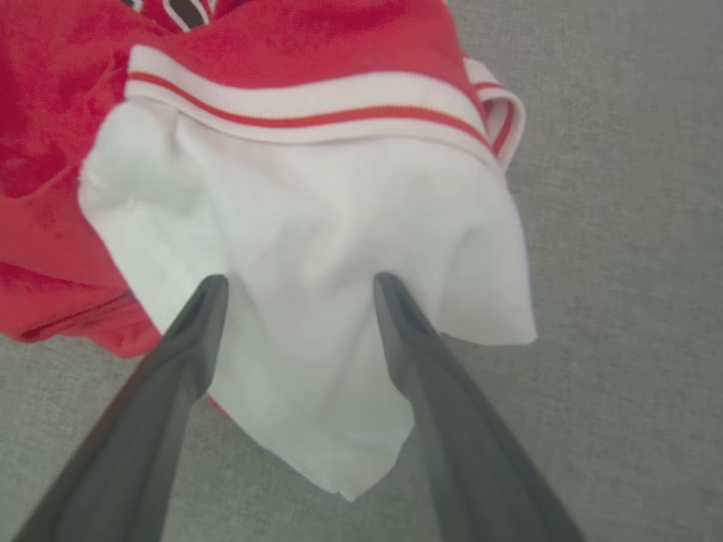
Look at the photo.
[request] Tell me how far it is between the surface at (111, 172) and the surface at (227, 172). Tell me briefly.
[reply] roughly 3.4 cm
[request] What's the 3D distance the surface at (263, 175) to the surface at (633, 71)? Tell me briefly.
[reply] It's about 18.2 cm.
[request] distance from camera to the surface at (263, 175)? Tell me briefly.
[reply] The camera is 10.2 cm from the surface at (263, 175).
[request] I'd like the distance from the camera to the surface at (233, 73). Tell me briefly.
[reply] Roughly 10.5 cm.
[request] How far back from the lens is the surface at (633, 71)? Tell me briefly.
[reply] The surface at (633, 71) sits about 17.7 cm away.
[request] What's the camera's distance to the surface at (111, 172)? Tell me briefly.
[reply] Maybe 9.6 cm.
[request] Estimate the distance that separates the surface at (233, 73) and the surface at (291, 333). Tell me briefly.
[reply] Around 8.0 cm.
